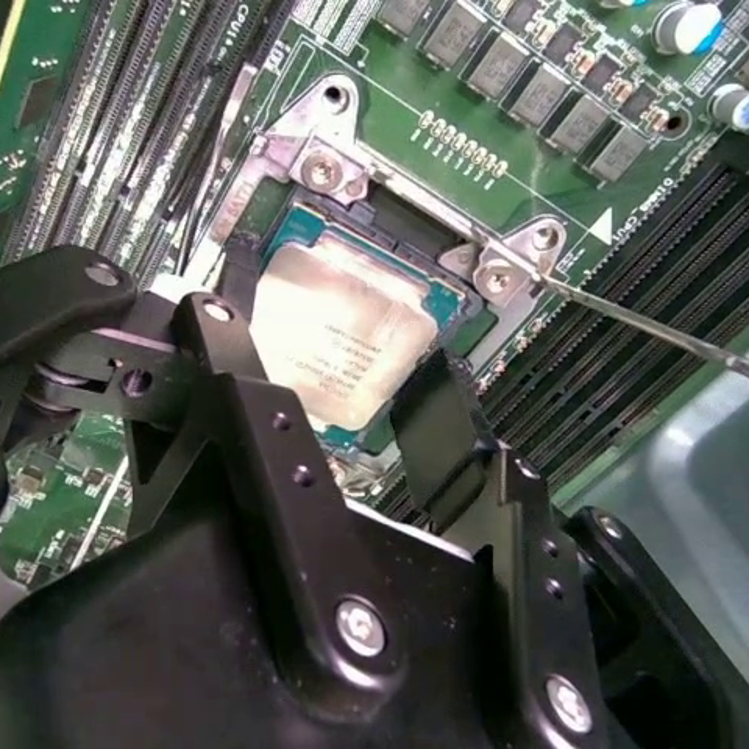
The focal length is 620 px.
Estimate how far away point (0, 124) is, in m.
0.105
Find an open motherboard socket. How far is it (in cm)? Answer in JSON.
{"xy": [311, 172], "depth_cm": 12.7}
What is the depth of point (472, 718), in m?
0.067
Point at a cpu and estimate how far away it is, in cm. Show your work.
Position in the image: (344, 350)
Opposite edges: (267, 252), (407, 374)
Apparent size = √((407 - 267)² + (374 - 252)²) = 186 px
Physical size ≈ 4.5 cm
Depth = focal length · physical size / apparent size = 620 · 4.5 / 186 = 15.0 cm
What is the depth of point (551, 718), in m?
0.065
